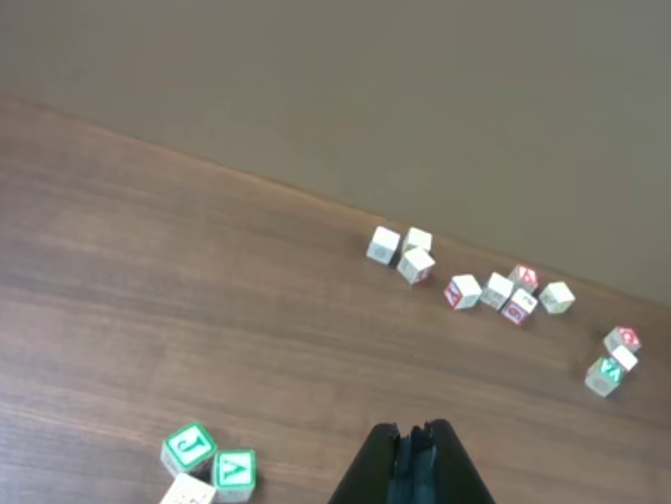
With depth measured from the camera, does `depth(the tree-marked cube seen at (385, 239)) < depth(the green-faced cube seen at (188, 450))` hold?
No.
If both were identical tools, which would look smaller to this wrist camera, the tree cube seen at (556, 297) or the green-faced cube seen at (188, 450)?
The tree cube.
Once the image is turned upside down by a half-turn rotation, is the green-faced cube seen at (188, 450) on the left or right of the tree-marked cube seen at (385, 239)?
Right.
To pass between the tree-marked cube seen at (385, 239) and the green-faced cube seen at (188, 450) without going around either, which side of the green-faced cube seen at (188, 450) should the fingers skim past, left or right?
Right.
